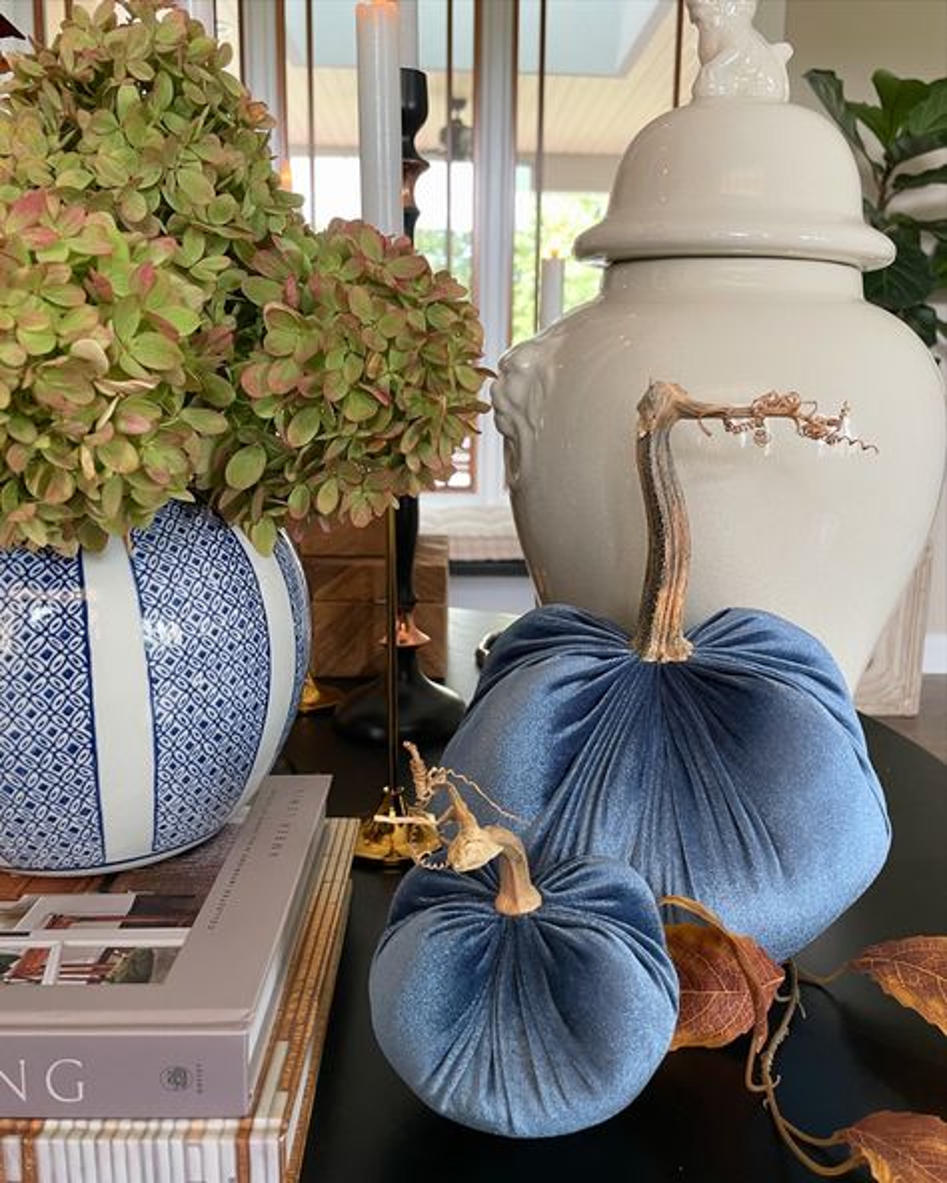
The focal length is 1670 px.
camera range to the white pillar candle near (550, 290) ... 53.1 inches
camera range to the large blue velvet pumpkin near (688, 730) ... 23.8 inches
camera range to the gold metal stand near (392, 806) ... 30.5 inches
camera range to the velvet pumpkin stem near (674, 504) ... 25.8 inches
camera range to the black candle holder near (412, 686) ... 37.3 inches
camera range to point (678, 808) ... 23.5 inches
